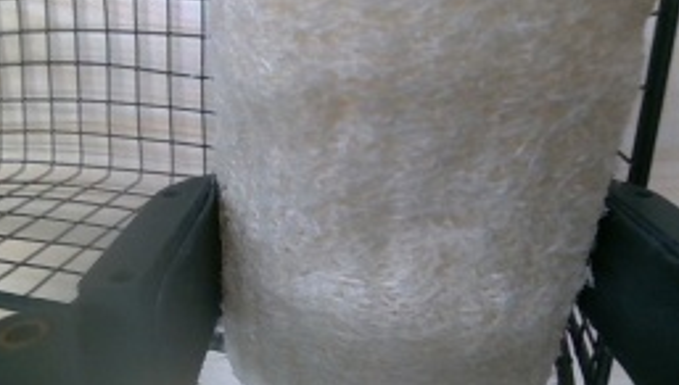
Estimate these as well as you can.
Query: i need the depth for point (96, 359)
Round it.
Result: 7 centimetres
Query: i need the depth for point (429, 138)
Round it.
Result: 7 centimetres
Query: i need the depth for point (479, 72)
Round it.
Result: 6 centimetres
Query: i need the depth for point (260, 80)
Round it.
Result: 7 centimetres
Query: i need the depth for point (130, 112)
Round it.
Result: 21 centimetres
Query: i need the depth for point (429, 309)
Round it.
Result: 8 centimetres
